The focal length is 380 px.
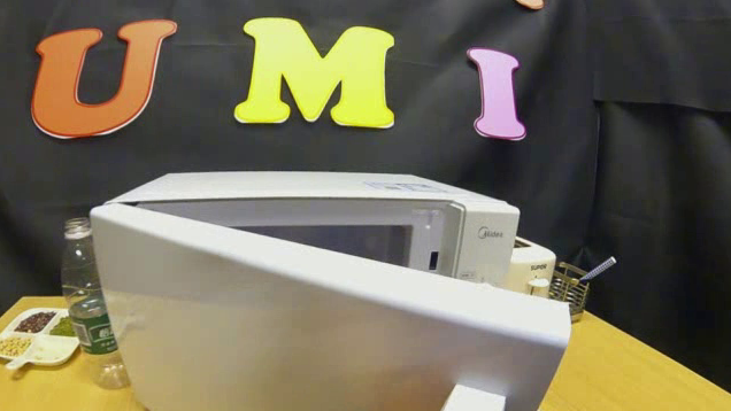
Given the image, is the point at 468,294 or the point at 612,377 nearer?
the point at 468,294

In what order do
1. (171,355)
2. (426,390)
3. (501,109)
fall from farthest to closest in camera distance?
(501,109)
(171,355)
(426,390)

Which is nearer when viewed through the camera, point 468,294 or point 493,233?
point 468,294

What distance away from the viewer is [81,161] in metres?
0.55

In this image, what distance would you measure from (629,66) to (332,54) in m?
0.89

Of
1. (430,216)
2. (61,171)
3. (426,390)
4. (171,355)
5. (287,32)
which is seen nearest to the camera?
(426,390)

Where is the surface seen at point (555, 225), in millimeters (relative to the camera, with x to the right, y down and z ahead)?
(557, 46, 978)

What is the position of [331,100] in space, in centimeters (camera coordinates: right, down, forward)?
(-7.1, -26.0, 76.2)

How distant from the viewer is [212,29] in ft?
2.11

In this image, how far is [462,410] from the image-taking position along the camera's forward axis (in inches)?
4.24

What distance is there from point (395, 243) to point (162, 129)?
536 millimetres

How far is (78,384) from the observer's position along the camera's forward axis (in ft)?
0.93

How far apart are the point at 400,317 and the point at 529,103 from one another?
0.97m

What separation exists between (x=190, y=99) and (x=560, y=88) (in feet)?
3.18

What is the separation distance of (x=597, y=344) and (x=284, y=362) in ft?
1.88

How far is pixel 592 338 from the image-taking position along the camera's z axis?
514 mm

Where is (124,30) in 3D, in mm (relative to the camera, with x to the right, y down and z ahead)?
(-480, -445, 556)

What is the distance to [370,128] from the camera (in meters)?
0.80

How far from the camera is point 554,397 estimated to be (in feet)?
1.16

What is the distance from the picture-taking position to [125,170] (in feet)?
1.94

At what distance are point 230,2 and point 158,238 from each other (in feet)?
2.41

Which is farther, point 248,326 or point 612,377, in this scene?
point 612,377

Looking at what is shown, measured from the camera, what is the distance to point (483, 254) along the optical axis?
0.35m
